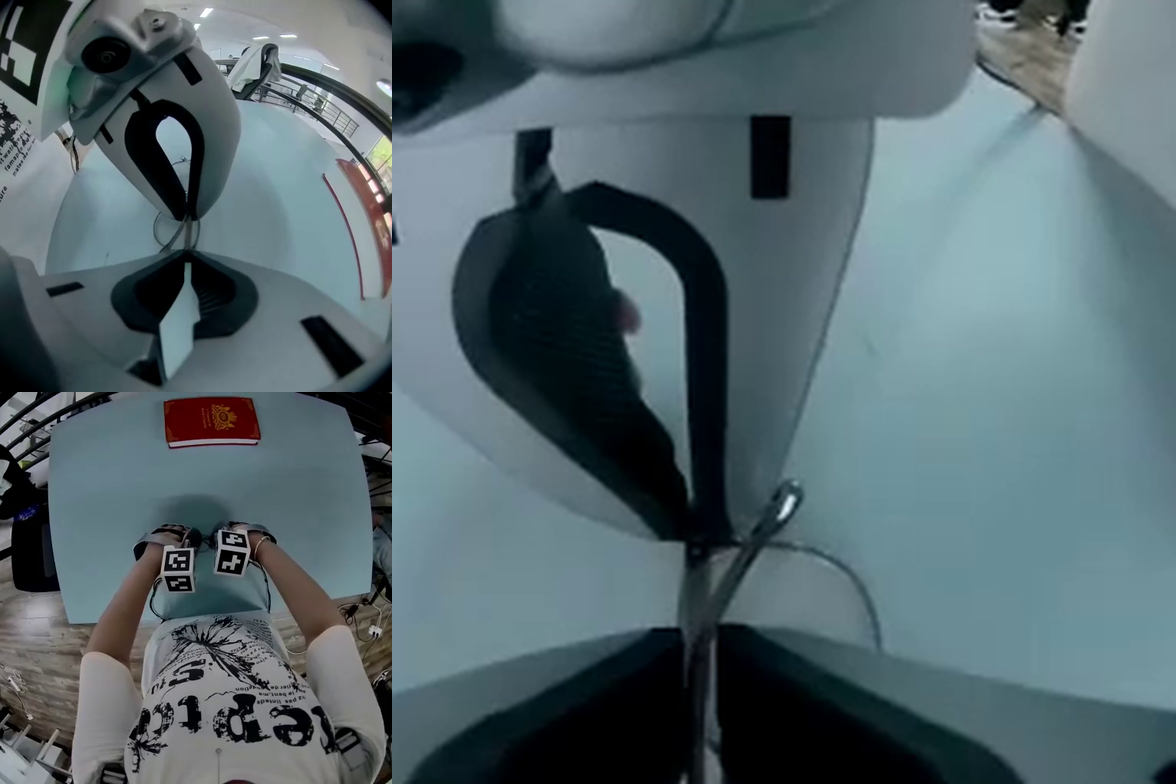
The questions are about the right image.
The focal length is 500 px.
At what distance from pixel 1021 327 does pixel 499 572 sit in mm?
212

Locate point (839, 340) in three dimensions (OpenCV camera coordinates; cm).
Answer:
(2.1, -2.0, 19.2)

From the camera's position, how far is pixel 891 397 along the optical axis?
0.577 feet

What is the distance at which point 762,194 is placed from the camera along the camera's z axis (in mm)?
98

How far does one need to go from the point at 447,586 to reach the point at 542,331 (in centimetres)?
10.9

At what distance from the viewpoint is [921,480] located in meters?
0.158

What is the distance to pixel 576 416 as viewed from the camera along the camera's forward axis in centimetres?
11.7

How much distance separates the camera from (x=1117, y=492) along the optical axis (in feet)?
0.502

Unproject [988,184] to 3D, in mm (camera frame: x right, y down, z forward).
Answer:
(106, -105, 242)

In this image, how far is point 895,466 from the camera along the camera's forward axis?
0.530 feet

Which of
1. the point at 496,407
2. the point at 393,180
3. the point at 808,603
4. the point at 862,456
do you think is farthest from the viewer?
the point at 862,456

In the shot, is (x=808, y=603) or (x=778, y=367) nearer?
(x=778, y=367)

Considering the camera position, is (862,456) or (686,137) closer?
(686,137)

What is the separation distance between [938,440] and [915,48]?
119 mm

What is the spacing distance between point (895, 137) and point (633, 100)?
236 millimetres

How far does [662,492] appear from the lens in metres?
0.132

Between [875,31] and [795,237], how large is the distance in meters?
0.042

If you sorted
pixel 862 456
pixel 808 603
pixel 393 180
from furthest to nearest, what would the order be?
pixel 862 456 → pixel 808 603 → pixel 393 180

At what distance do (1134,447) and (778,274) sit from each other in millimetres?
143

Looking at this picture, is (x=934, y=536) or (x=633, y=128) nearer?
(x=633, y=128)

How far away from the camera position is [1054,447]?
0.528 ft

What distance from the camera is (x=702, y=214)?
0.097m

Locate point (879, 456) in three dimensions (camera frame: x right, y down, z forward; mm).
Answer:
(31, 21, 164)
